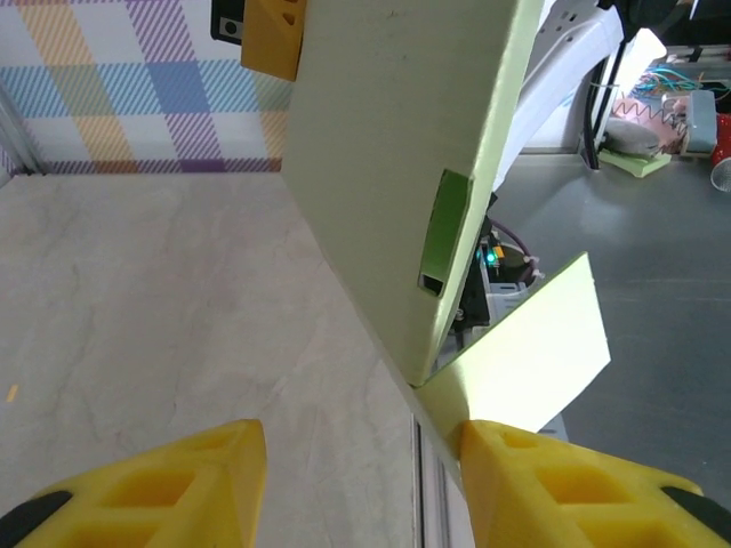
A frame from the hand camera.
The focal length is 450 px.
The lateral and vertical move bringing the gripper in line with the sheet at <400, 171> is 0.009 metres to the right and 0.048 metres up.
Along where the gripper points, the separation between its tips and the sheet at <400, 171> is 0.037 metres.
